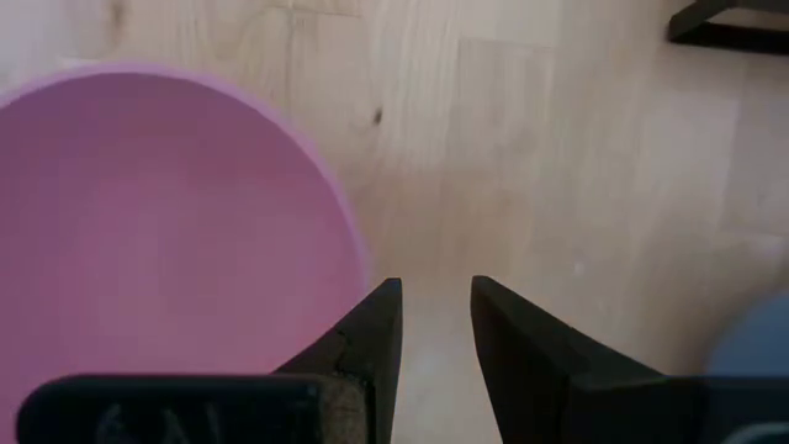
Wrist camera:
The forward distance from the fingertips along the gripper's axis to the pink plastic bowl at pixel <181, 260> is 7.8 centimeters.
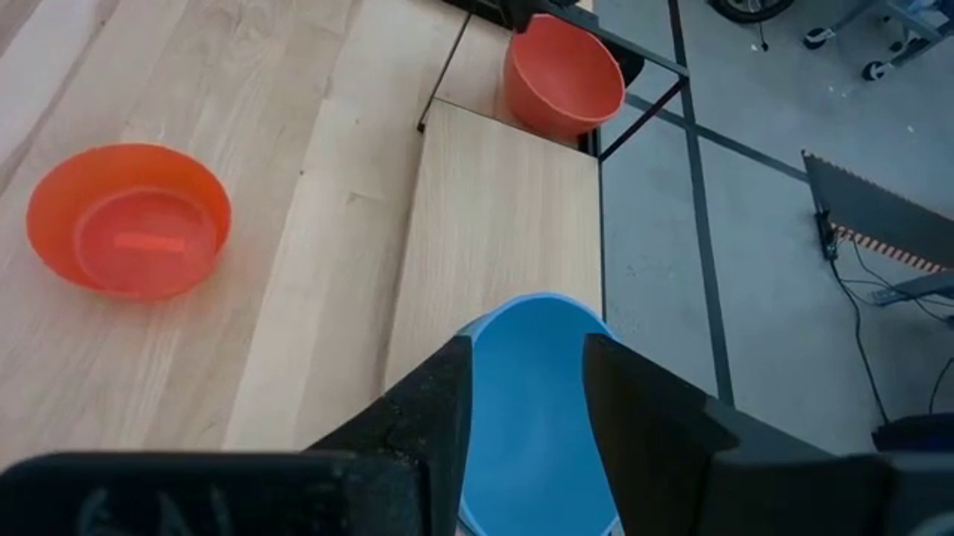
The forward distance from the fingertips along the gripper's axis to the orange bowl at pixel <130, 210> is 26.8 centimeters.
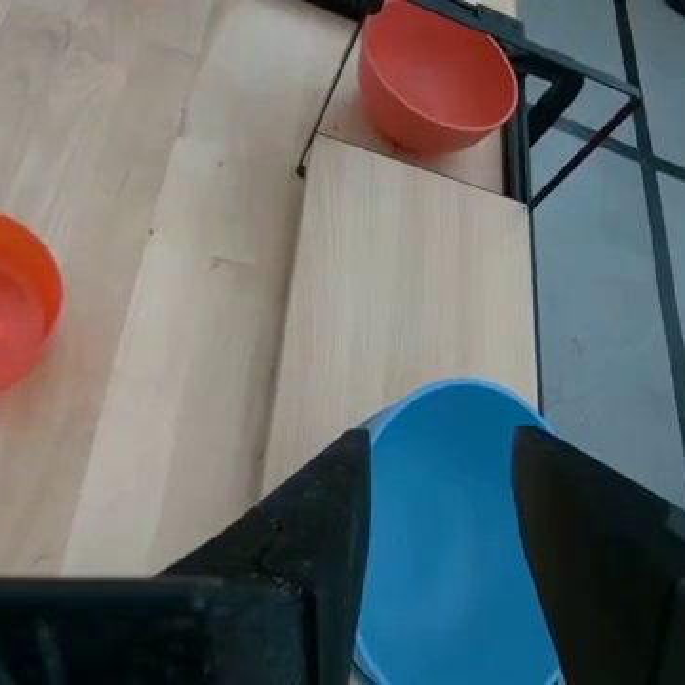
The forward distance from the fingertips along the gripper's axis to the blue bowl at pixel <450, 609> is 16.9 centimeters.
